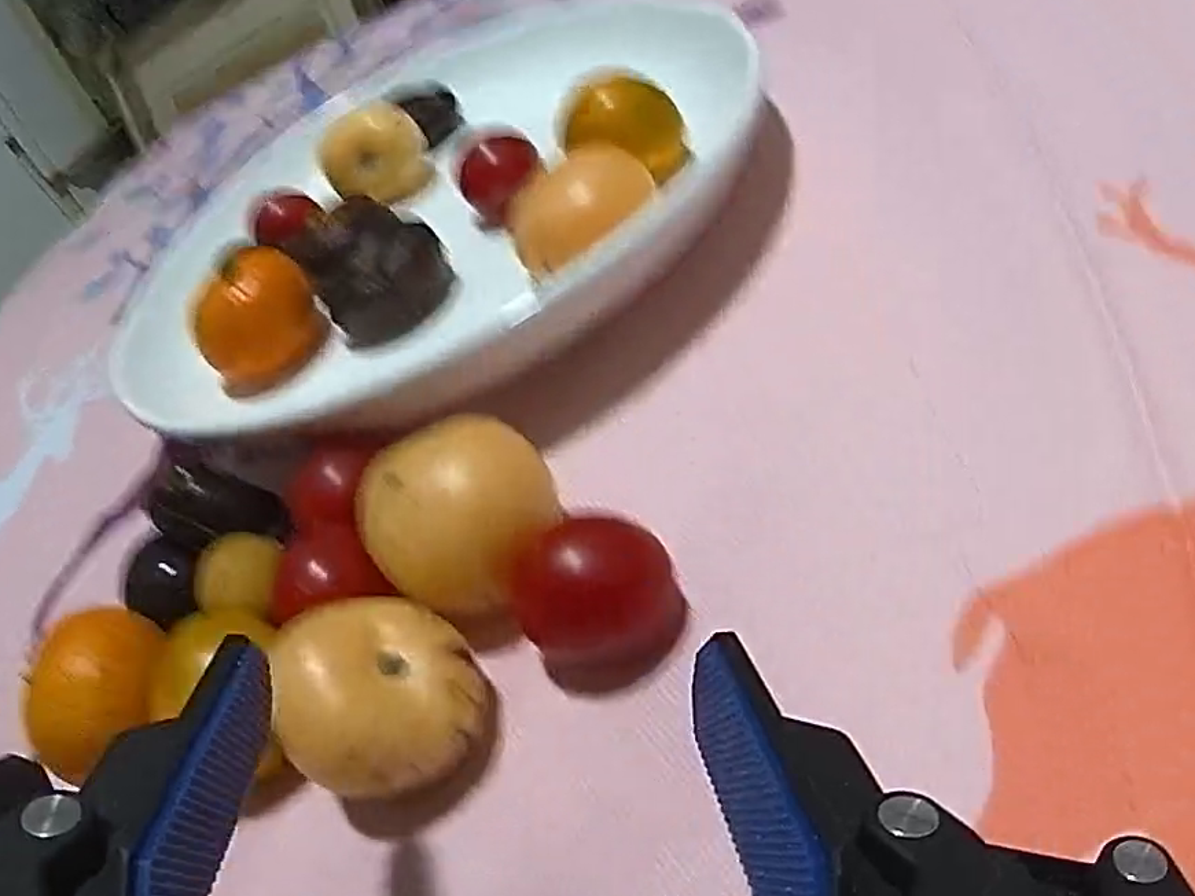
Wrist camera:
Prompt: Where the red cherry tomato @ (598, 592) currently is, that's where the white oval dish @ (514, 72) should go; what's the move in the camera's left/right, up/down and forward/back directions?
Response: right: 0.6 centimeters, down: 19.1 centimeters and back: 21.3 centimeters

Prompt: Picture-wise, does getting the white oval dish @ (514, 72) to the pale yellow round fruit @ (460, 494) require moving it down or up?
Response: down

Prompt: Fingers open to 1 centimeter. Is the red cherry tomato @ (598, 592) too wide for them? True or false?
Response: true

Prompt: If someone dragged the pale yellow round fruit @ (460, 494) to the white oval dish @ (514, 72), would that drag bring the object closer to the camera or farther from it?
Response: farther

